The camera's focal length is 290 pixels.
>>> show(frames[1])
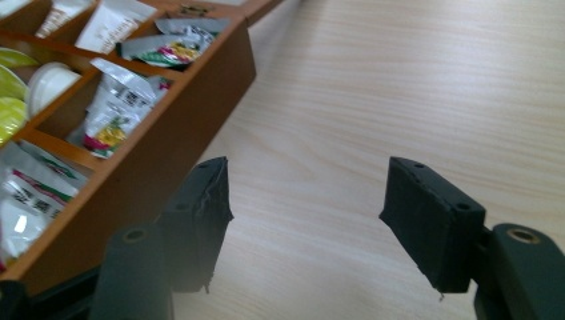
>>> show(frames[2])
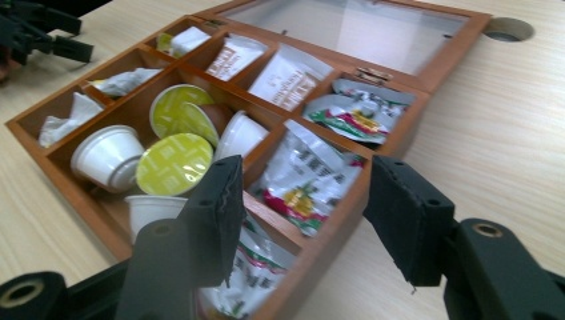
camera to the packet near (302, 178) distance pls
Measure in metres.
0.178
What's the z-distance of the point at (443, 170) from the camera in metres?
0.214
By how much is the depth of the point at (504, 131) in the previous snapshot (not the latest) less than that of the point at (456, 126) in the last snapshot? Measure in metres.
0.052
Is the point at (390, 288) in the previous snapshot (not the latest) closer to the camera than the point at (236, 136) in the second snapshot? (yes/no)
yes
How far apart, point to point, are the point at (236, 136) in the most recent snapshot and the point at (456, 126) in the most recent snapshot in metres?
0.179
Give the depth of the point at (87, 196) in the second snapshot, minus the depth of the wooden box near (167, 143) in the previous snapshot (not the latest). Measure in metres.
0.043
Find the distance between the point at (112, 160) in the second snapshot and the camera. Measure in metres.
0.206
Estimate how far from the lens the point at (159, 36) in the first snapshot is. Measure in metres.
0.209
